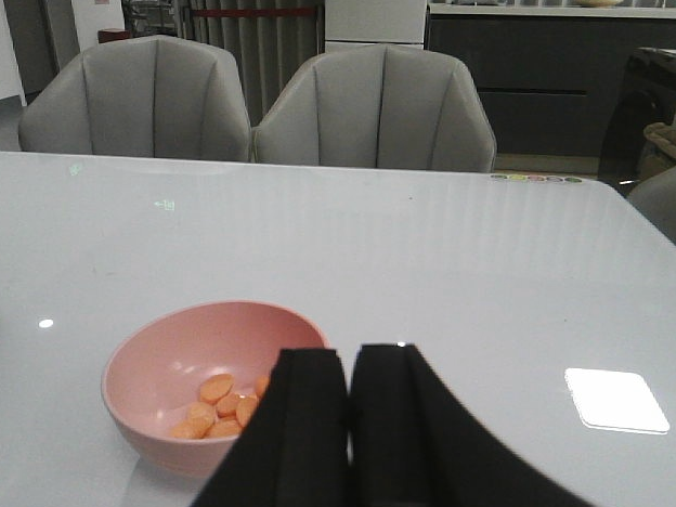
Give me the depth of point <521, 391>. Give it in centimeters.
39.4cm
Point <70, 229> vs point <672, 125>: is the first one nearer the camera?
yes
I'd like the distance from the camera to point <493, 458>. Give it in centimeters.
7.5cm
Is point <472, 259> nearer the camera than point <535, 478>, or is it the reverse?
point <535, 478>
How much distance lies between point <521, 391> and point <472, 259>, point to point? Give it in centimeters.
21.3cm
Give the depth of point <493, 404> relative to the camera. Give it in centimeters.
38.0cm
